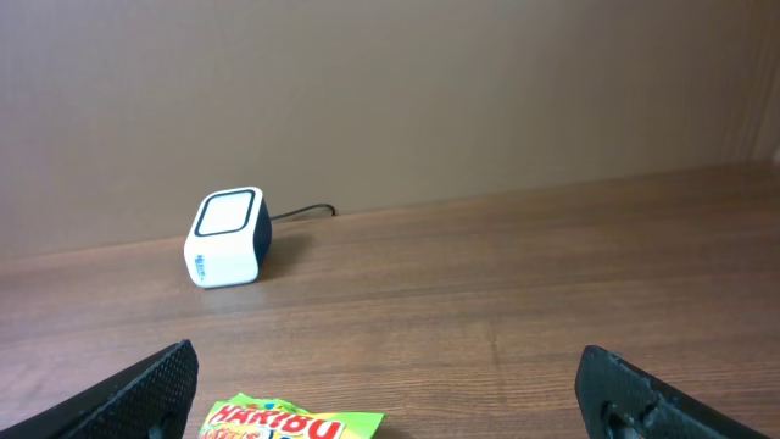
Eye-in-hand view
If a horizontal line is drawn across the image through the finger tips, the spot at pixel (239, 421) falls below it.
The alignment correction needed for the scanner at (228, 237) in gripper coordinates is 19.7cm left and 15.1cm down.
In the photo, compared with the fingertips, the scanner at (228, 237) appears higher.
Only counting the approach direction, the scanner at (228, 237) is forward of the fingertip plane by 35.8cm.
